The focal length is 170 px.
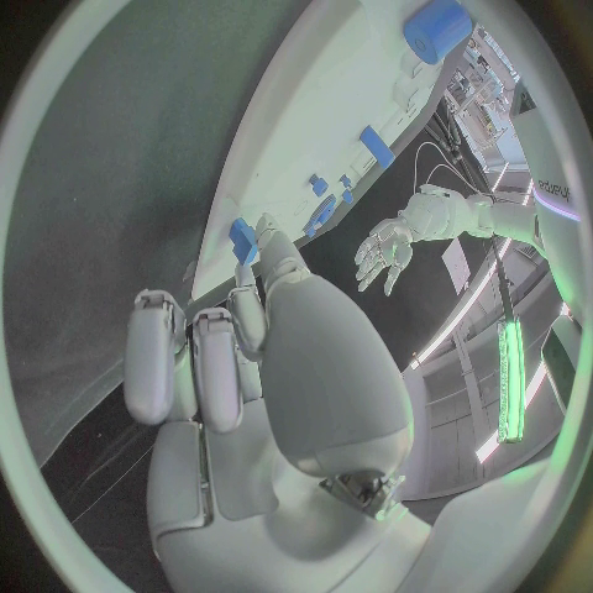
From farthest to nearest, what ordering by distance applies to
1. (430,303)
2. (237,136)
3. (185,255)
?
(430,303), (185,255), (237,136)

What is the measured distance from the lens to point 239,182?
0.09 metres

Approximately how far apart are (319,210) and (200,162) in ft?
0.78

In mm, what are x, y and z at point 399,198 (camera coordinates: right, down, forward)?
(531, -381, 661)

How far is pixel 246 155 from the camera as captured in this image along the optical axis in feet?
0.26

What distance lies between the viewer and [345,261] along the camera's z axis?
106.1cm

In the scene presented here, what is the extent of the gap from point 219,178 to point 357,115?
11.3cm

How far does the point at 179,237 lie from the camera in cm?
9.5

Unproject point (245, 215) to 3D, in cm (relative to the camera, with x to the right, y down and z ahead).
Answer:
(-3.7, -5.2, 12.5)

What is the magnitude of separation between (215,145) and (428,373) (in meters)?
3.58

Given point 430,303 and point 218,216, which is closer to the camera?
point 218,216

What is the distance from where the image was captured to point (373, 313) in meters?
1.08

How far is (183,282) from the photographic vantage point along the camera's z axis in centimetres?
13.6

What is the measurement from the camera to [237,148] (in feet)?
0.25

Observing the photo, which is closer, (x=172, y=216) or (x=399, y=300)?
(x=172, y=216)

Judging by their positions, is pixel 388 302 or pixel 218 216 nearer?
pixel 218 216

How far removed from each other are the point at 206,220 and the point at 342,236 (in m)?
1.04

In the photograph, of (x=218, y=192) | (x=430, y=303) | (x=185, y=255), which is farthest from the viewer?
(x=430, y=303)

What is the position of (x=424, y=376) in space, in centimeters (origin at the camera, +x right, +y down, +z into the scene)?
(245.1, 118.5, 235.1)

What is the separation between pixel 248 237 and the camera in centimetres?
12.1

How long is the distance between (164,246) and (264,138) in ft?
0.26

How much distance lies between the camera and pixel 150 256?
0.266 ft

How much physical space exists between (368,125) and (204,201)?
159 millimetres
